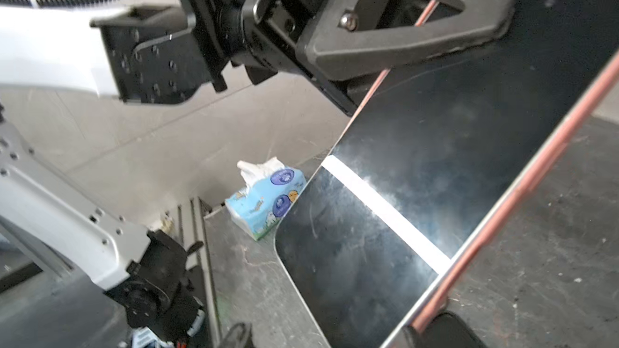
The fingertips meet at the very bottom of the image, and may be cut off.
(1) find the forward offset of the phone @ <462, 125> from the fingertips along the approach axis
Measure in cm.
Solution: 4.5
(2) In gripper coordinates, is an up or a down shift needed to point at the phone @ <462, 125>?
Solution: up
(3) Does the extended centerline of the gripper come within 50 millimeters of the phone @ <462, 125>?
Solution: No
